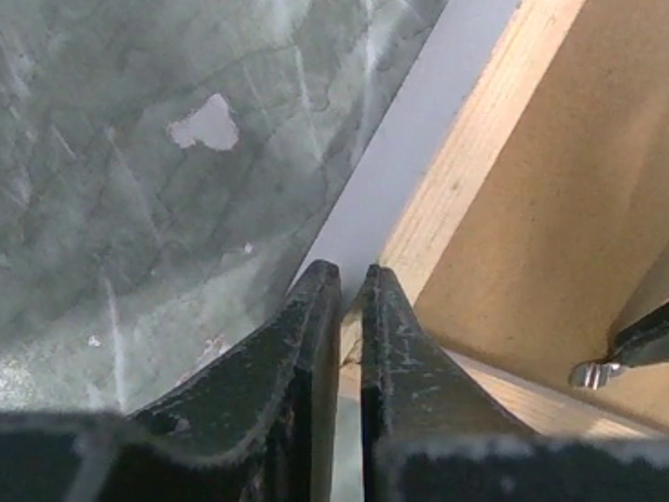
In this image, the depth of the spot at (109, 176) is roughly 0.139 meters.
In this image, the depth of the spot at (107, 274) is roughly 0.146 meters.
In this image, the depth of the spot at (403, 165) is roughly 0.153 meters.
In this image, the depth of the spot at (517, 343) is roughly 0.194 meters.
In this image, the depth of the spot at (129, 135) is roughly 0.138 meters.
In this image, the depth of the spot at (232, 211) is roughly 0.154 meters.
